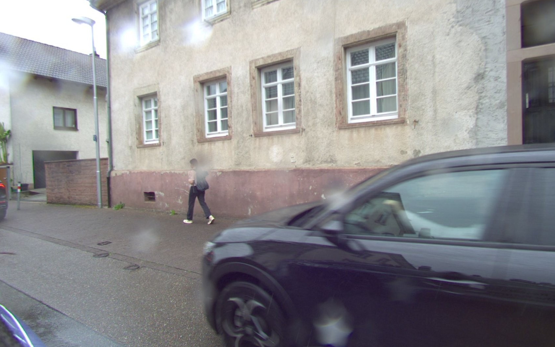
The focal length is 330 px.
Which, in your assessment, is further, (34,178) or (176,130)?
(34,178)

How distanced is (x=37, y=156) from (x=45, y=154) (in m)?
0.43

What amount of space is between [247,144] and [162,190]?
3418 mm

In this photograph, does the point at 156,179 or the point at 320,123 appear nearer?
the point at 320,123

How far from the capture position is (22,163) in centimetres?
1803

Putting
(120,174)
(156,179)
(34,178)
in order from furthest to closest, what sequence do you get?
(34,178)
(120,174)
(156,179)

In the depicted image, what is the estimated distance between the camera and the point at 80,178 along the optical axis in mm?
12324

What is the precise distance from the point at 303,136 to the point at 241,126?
174cm

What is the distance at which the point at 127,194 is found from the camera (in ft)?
35.0

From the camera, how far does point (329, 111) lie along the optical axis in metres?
6.44

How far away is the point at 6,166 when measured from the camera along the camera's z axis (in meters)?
17.4

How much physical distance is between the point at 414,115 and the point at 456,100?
0.64m

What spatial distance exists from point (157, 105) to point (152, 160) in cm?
165

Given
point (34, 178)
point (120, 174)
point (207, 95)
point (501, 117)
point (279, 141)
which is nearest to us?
point (501, 117)

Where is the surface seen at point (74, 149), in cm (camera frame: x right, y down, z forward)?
(-1250, -145, 2027)

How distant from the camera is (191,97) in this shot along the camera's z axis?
8.75 metres

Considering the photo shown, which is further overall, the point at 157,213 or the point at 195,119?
the point at 157,213

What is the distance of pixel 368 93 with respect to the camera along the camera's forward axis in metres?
6.56

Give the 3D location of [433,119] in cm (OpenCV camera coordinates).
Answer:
(257, -86, 535)

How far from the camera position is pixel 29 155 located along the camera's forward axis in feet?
59.9

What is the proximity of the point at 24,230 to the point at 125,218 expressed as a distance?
2.21 m

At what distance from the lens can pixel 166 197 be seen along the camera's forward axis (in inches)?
372

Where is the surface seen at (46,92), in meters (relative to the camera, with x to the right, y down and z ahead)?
(-13.34, -4.53, 18.98)
